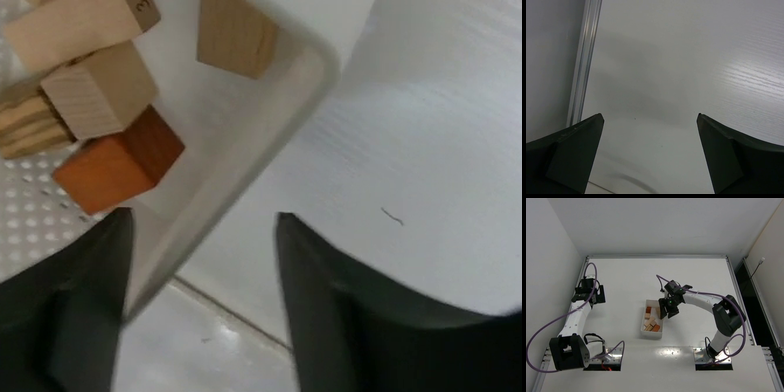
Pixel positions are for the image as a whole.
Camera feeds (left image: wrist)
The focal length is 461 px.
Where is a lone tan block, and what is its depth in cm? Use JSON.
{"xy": [237, 40], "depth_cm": 15.6}
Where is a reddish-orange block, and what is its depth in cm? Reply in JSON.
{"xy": [120, 164], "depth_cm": 20.1}
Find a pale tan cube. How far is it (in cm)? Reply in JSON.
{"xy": [97, 89], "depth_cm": 18.3}
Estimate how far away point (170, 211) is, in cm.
25.4
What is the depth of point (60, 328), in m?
0.073
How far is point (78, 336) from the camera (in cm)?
8.3
